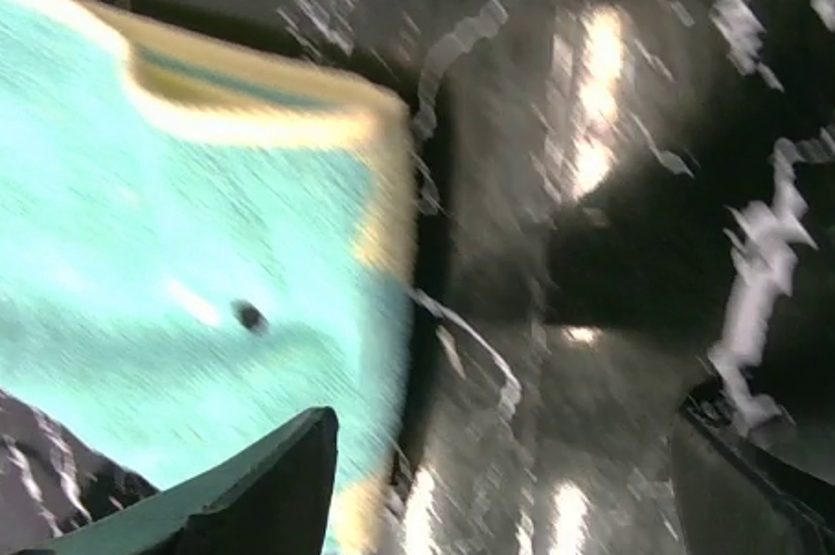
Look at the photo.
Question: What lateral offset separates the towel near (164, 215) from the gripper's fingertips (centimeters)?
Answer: left: 8.1

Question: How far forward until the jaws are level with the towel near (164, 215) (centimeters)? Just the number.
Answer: 5.1

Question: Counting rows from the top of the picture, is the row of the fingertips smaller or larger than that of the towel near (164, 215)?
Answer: larger

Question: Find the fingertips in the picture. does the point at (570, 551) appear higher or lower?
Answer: lower

